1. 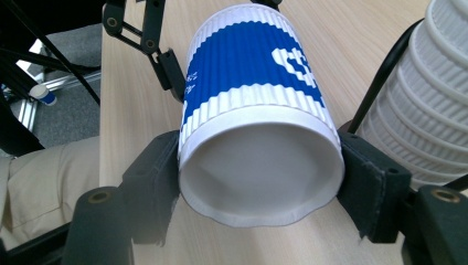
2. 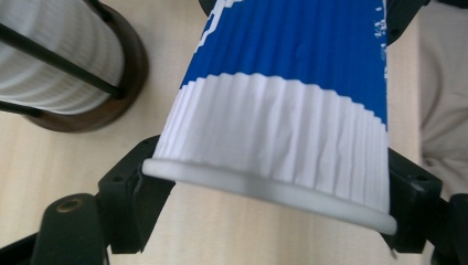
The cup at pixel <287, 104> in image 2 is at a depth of 0.058 m.
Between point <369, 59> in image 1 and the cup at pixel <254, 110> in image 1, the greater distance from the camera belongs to point <369, 59> in image 1.
